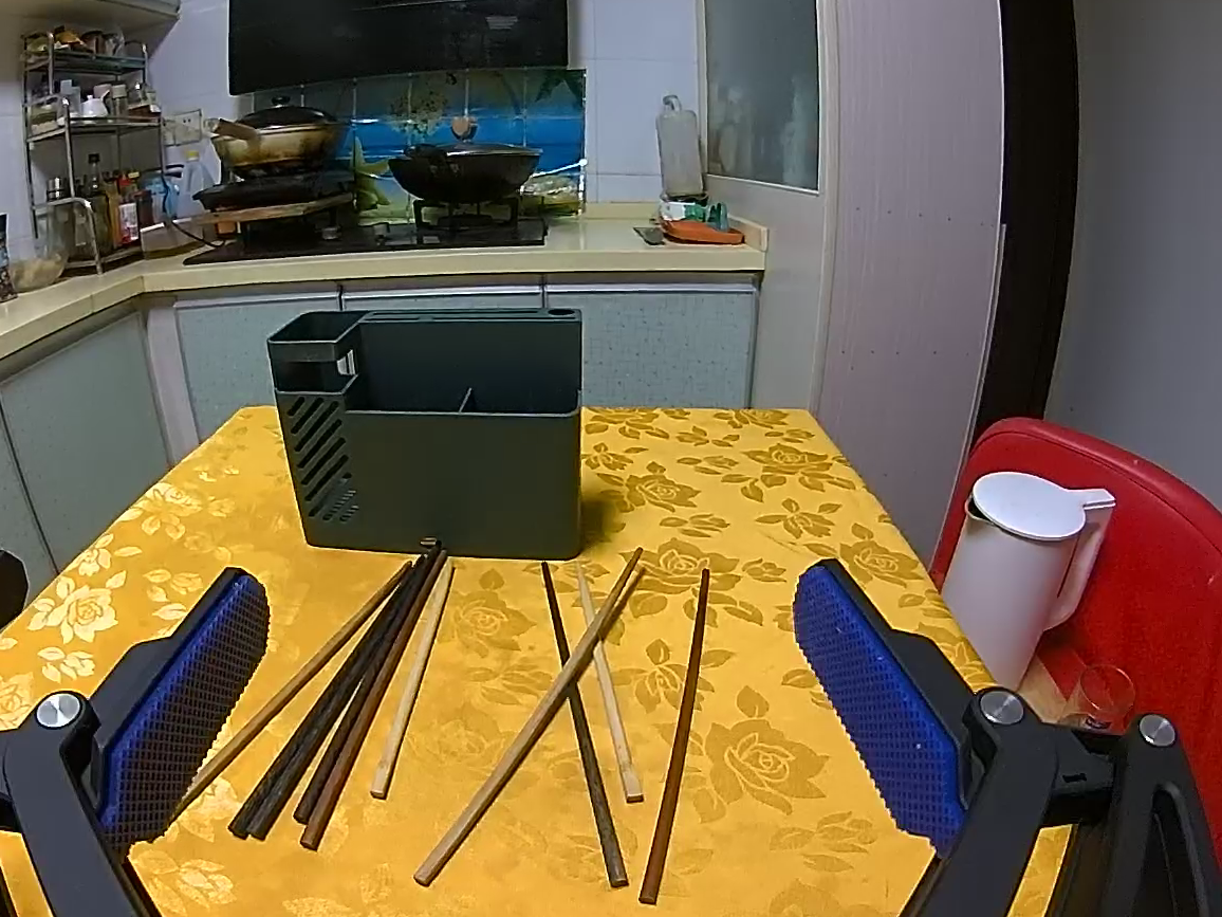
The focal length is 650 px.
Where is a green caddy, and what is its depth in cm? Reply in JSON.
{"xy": [443, 440], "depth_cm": 42.6}
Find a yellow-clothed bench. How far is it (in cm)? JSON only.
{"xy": [750, 916], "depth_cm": 19.4}
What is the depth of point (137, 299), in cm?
113.3
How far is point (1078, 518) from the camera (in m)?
0.47
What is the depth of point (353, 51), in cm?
136.2
